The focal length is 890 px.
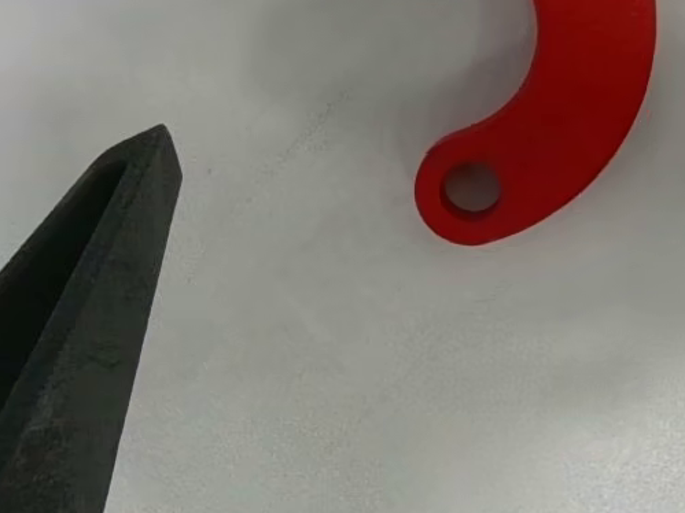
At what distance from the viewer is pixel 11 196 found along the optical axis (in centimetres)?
15.4

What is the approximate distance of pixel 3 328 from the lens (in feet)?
0.296

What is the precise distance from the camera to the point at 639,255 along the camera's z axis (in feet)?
0.479

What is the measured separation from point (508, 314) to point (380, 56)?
0.049 m

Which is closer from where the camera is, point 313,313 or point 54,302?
point 54,302

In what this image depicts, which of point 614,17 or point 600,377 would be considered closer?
point 614,17

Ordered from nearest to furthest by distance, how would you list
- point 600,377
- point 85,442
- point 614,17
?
point 85,442 → point 614,17 → point 600,377

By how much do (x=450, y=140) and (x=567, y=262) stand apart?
0.030m

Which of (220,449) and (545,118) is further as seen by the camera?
(220,449)

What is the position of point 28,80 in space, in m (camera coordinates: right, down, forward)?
(-0.050, -0.029, 0.149)

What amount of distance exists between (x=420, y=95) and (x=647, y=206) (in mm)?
42

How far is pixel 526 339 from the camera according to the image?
5.98 inches

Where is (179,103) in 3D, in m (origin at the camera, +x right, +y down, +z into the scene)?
(-0.026, -0.025, 0.147)

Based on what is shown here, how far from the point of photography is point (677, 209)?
14.3 centimetres

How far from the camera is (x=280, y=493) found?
0.538ft

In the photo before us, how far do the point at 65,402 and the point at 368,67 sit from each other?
0.252 ft

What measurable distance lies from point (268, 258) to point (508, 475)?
58mm

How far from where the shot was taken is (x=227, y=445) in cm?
16.2

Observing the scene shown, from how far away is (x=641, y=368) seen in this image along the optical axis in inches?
5.95

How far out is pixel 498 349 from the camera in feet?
0.501

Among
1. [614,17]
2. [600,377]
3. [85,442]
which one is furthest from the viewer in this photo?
[600,377]

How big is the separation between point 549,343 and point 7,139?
0.097 meters

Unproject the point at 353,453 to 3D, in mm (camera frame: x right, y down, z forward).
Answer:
(3, 35, 160)
